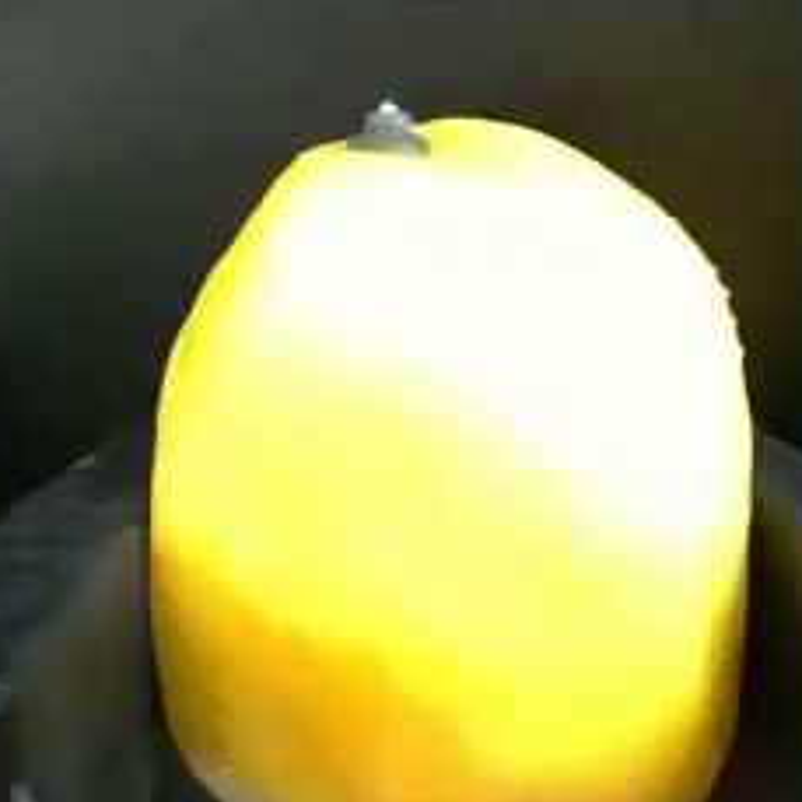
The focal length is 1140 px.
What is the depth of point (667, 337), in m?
0.082
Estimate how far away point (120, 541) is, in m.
0.079
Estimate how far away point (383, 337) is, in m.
0.079
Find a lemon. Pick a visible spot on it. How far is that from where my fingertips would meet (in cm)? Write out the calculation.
Where the fingertips would meet: at (406, 470), depth ≈ 11.0 cm
Lemon: at (457, 488), depth ≈ 7.7 cm
Ahead = object depth - fingertip depth = 7.7 - 11.0 = -3.3 cm
Right of the fingertips ≈ 0.1 cm
Down from the fingertips ≈ -0.4 cm
Distance = √(ahead² + right² + down²) = √((-3.3)² + 0.1² + (-0.4)²) = 3.3 cm
